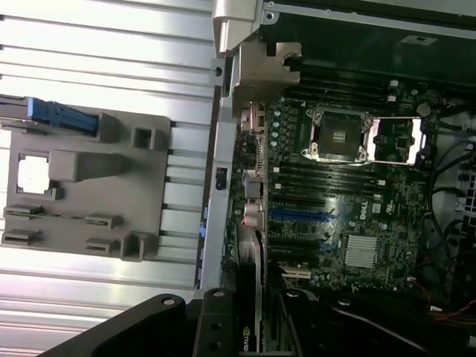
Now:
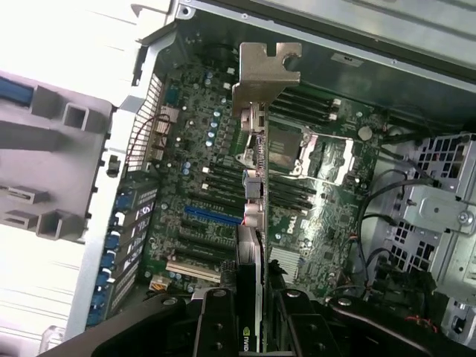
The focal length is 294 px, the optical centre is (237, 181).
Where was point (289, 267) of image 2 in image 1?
[368, 252]
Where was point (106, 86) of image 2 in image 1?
[162, 103]
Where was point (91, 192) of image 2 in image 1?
[161, 209]
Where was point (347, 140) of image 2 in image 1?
[414, 119]
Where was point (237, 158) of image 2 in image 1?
[302, 153]
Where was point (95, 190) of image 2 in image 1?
[165, 206]
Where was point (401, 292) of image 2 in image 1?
out of view
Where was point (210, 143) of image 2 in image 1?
[275, 143]
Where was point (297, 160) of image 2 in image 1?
[361, 146]
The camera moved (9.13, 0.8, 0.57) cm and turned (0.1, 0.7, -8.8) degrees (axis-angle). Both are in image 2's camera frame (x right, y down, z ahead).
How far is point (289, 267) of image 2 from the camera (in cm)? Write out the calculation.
Same point in image 1: (368, 252)
Lens distortion: small
Without the rotation = (368, 252) rotated by (-0.1, -0.7, 8.8) degrees = (351, 271)
Parallax in x = 351 - 289 = 62 px
Pixels from centre = 351 - 237 = 114 px
Depth = (focal length * move right - pixels from centre * move ahead) / parallax = (294 * 9.13 - 114 * 0.57) / 62 = (2684.22 - 64.98) / 62 = 2619.24 / 62 = 42.2 cm
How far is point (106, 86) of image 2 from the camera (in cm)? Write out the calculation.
Same point in image 1: (162, 103)
Lens distortion: small
Without the rotation = (162, 103) rotated by (-0.1, -0.7, 8.8) degrees = (171, 92)
Parallax in x = 171 - 106 = 65 px
Pixels from centre = 171 - 237 = -66 px
Depth = (focal length * move right - pixels from centre * move ahead) / parallax = (294 * 9.13 - (-66) * 0.57) / 65 = (2684.22 - (-37.62)) / 65 = 2721.84 / 65 = 41.9 cm
